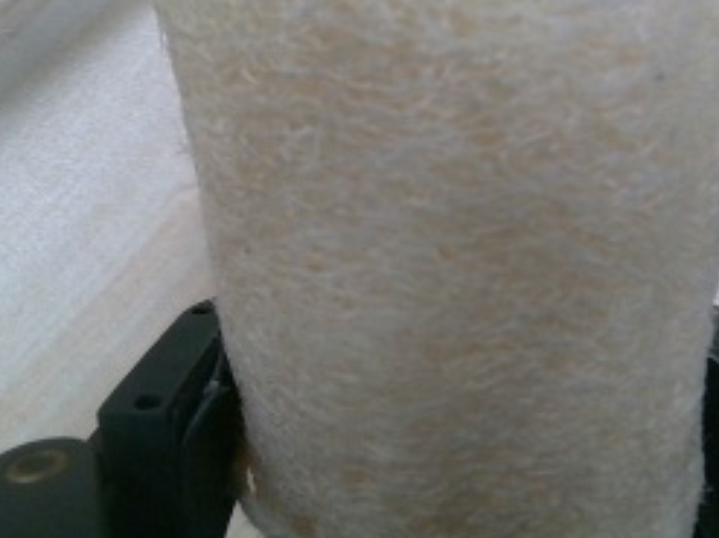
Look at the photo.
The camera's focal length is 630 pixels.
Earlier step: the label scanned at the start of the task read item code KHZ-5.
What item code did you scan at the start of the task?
KHZ-5
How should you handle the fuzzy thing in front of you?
Grip it gently and evenly from both sides so its fibrous surface isn't crushed or torn.
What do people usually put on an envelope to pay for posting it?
A postage stamp
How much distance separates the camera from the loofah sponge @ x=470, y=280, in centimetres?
4.2 centimetres
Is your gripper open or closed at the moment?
Open, around the fuzzy object
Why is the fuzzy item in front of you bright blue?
It isn't blue; it's a cream or beige colour.
